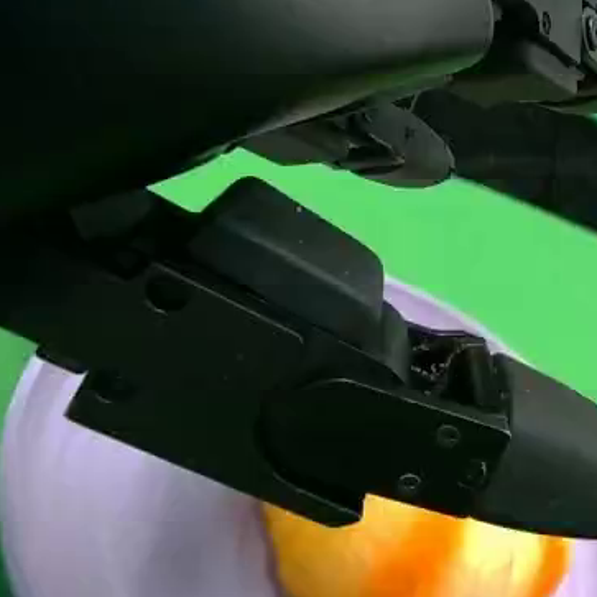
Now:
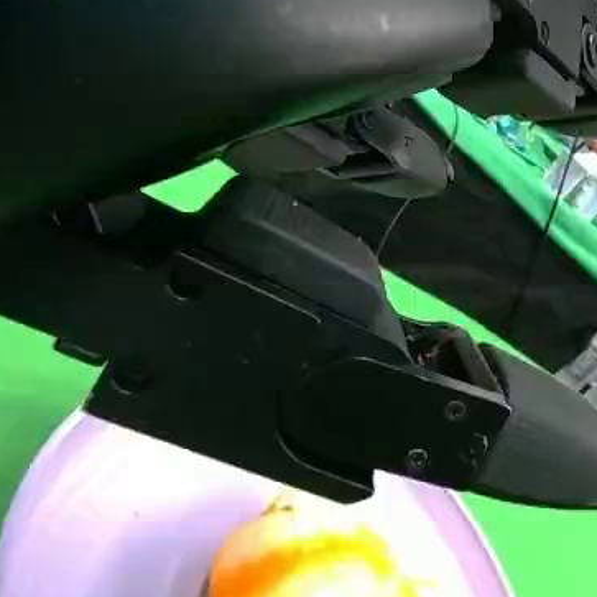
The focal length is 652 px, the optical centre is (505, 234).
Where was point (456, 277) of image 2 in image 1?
[483, 168]
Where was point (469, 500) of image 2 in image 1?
[530, 359]
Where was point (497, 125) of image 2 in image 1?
hidden
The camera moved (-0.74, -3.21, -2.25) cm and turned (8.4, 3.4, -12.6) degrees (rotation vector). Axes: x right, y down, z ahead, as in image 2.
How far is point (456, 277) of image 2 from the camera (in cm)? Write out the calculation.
Same point in image 1: (483, 168)
Lens distortion: small
With the camera's turn undone = (483, 168) rotated by (-8.4, -3.4, 12.6) degrees = (449, 256)
Parallax in y = 256 - 277 = -21 px
Pixels from centre = 256 - 234 = 22 px
Depth = (focal length × move down - pixels from centre × move ahead) / parallax = (652 × (-3.21) - 22 × (-2.25)) / (-21) = (-2092.92 - (-49.5)) / (-21) = -2043.42 / (-21) = 97.3 cm
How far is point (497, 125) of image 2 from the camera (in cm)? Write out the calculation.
Same point in image 1: hidden, so can't triangulate
Depth by eye ≈ 102.4 cm
